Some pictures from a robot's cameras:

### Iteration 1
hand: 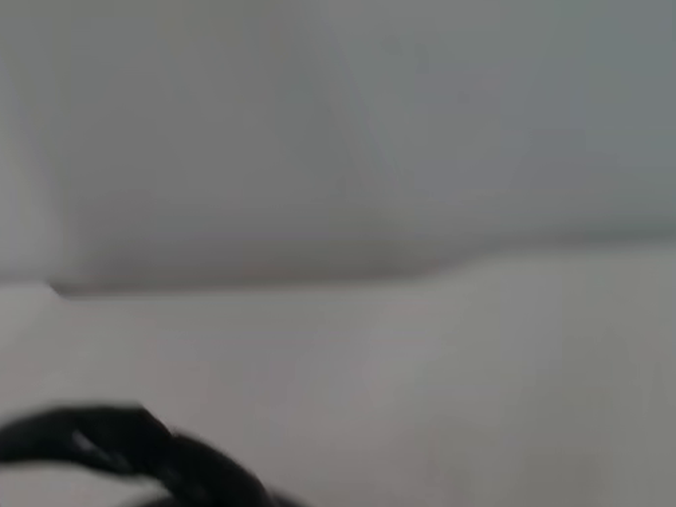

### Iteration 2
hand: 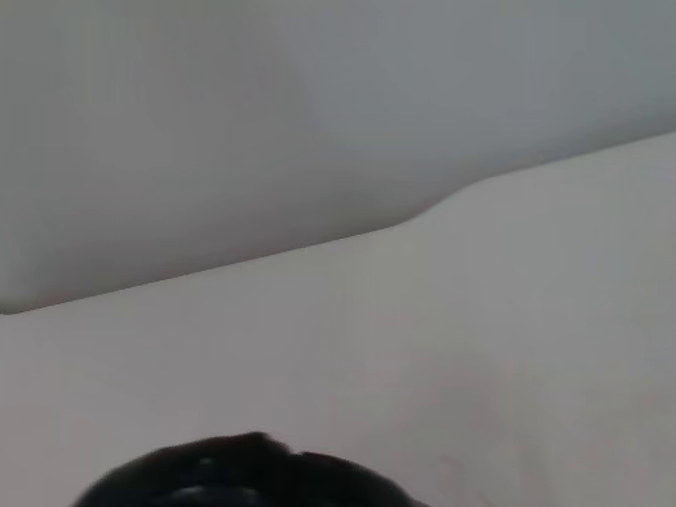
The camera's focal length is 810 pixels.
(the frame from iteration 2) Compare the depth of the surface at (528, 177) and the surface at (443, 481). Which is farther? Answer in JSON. {"value": "surface at (528, 177)"}
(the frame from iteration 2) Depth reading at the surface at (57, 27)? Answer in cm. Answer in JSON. {"value_cm": 47.0}
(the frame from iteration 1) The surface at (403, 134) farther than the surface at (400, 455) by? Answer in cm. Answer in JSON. {"value_cm": 8.9}
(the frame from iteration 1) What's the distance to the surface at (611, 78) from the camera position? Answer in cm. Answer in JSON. {"value_cm": 42.0}
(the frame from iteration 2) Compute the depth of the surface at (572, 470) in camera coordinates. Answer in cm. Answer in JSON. {"value_cm": 32.7}
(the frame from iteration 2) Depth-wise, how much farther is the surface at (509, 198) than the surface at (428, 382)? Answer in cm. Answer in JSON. {"value_cm": 8.0}
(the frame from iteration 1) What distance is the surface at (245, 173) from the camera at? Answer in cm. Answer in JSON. {"value_cm": 55.7}
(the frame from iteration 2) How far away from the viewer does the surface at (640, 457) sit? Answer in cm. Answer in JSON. {"value_cm": 31.9}
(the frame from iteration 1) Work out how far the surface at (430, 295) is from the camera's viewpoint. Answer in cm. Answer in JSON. {"value_cm": 52.5}
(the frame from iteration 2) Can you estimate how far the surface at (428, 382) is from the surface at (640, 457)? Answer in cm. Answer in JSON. {"value_cm": 10.6}
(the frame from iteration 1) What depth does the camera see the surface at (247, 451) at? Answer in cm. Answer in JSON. {"value_cm": 44.0}
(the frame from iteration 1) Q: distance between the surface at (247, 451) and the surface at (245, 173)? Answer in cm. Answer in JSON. {"value_cm": 20.1}
